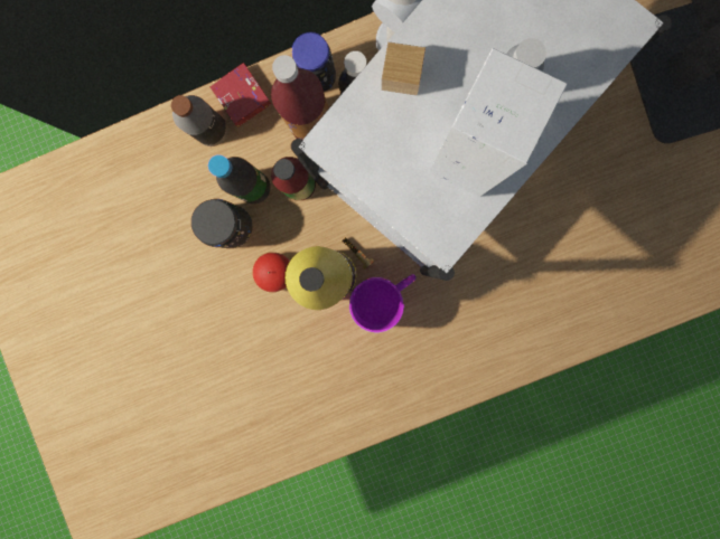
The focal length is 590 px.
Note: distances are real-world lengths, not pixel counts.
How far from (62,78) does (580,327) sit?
4.268ft

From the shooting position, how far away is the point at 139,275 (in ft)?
3.45

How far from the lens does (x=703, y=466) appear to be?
75.63 inches

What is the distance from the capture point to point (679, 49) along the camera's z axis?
39.67 inches

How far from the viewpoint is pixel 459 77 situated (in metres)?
0.70

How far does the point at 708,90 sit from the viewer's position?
3.302 ft

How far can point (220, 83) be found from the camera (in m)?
1.02

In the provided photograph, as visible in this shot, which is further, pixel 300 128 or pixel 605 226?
pixel 605 226

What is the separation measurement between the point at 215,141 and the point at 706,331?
66.16 inches

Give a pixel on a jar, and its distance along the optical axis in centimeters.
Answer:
(315, 58), 91.1 centimeters

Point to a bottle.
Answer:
(198, 120)

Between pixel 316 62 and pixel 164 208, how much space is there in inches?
15.04

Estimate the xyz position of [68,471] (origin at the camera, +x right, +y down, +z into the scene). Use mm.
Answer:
(-524, 364, 1059)

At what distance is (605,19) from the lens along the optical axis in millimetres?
692

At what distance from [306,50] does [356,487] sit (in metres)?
1.49

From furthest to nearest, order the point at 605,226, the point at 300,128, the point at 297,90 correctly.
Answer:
the point at 605,226
the point at 300,128
the point at 297,90

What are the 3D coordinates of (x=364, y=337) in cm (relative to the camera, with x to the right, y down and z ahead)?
(0.7, 11.9, 103.9)

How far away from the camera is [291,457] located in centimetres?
104.5
